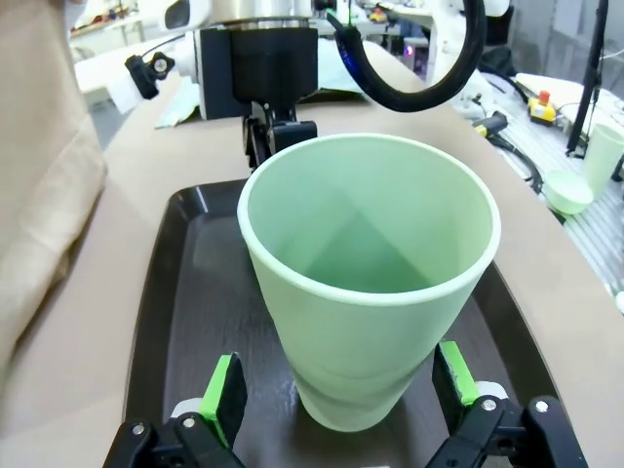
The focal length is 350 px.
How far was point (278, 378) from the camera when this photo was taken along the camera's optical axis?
9.21 inches

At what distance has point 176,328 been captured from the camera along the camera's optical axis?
267mm

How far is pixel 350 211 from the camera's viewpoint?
15.5 cm

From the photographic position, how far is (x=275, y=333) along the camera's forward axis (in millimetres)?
261

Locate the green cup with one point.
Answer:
(370, 274)

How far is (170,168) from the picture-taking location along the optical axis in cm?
44.2

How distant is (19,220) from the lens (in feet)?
0.824

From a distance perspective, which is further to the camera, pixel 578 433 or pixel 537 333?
pixel 537 333

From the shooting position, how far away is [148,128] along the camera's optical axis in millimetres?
543

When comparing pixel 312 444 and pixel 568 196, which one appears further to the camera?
pixel 568 196

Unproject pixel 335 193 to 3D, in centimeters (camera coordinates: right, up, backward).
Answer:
(1.1, 2.0, -14.9)

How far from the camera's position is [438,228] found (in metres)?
0.141

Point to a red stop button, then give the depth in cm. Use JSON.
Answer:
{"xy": [542, 98], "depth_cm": 84.7}

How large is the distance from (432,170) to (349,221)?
0.143 ft

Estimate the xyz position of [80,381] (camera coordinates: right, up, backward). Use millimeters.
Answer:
(-185, -114, -226)

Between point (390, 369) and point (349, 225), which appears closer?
point (390, 369)

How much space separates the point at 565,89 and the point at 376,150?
1.334 meters

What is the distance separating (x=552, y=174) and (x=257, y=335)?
0.657m

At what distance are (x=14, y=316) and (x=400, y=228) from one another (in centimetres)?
32.8
